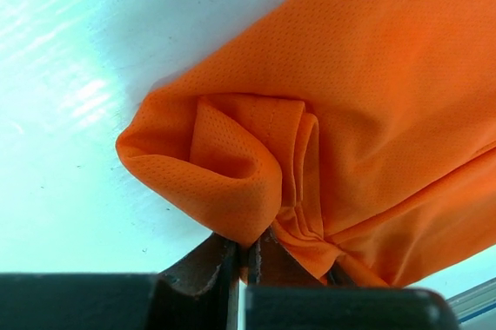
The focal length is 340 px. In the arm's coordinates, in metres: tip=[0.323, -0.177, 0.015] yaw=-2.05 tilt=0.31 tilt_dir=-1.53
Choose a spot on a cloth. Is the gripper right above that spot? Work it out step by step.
Cloth: pixel (365, 123)
Spot straight below the gripper: (246, 209)
Gap right in the picture ≈ 0.044 m
Gap up in the picture ≈ 0.045 m
Picture right, in the arm's axes = (cos(yaw), sin(yaw)) = (cos(-2.05), sin(-2.05)) = (-0.461, -0.887)
Picture up, in the arm's axes = (-sin(yaw), cos(yaw)) = (0.887, -0.461)
Move = gap right * picture right + gap up * picture up = 0.044 * (-0.461, -0.887) + 0.045 * (0.887, -0.461) = (0.020, -0.060) m
Target = tip + move = (0.323, -0.177) + (0.020, -0.060) = (0.343, -0.237) m
Distance to move = sqrt(0.020^2 + (-0.060)^2) = 0.063 m
Lined up (within 0.02 m)? 0.063 >= 0.02, so no
